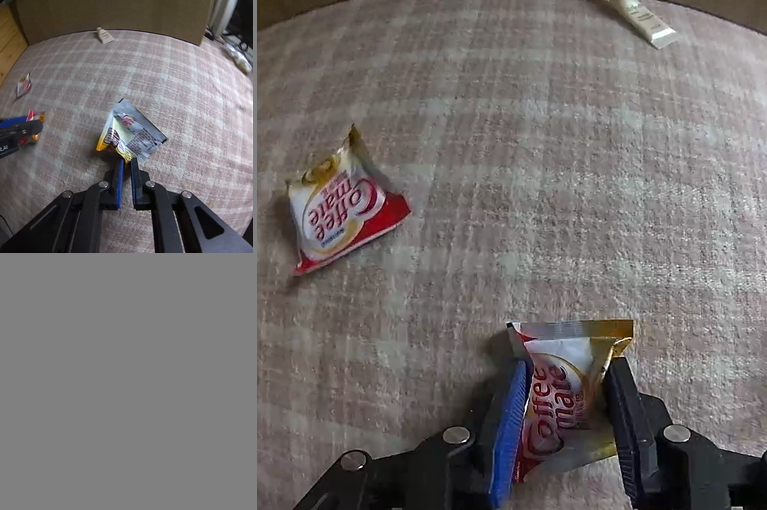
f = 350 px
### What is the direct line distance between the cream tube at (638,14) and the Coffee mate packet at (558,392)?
24.0cm

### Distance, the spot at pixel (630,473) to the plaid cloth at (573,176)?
13.3cm

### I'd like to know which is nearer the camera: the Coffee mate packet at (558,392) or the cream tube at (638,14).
The Coffee mate packet

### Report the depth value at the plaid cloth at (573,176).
16.5cm

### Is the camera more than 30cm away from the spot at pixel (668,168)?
Nope

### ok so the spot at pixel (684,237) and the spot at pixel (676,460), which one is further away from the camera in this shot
The spot at pixel (684,237)

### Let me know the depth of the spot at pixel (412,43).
19.8cm

